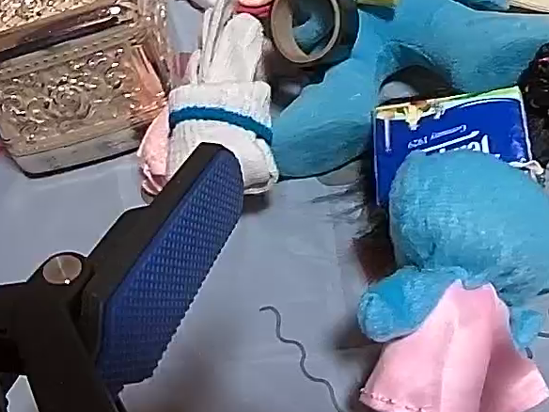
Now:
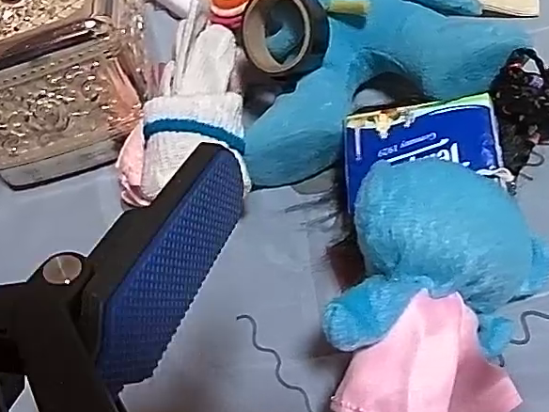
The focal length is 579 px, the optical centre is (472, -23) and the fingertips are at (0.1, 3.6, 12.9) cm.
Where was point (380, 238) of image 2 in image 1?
[415, 228]
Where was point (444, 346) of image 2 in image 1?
[477, 338]
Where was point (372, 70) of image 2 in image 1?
[400, 62]
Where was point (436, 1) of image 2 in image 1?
out of view
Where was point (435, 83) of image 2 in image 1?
[464, 76]
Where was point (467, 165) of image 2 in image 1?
[498, 156]
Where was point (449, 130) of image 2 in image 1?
[480, 122]
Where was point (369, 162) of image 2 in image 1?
[402, 152]
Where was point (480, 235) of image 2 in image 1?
[515, 226]
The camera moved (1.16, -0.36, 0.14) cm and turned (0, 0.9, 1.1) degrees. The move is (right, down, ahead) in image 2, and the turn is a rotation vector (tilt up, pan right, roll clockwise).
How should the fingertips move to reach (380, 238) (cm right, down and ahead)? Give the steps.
Match in image 1: (415, 228)
Lens distortion: too large to triangulate
Depth by eye ~ 19.4 cm
Right of the camera ~ -3.4 cm
Down from the camera ~ 9.5 cm
From the fingertips = (right, down, depth) - fingertips = (-3.4, 9.5, 19.4) - (0.1, 3.6, 12.9) = (-3.5, 5.9, 6.5) cm
Would the fingertips close on that exact spot? no
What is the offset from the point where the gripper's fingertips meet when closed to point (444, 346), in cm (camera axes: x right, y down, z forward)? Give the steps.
Match in image 1: (477, 338)
Lens distortion: too large to triangulate
Depth by eye ~ 17.3 cm
Right of the camera ~ -1.0 cm
Down from the camera ~ 12.9 cm
From the fingertips = (right, down, depth) - fingertips = (-1.0, 12.9, 17.3) - (0.1, 3.6, 12.9) = (-1.1, 9.3, 4.4) cm
Would the fingertips close on that exact spot? no
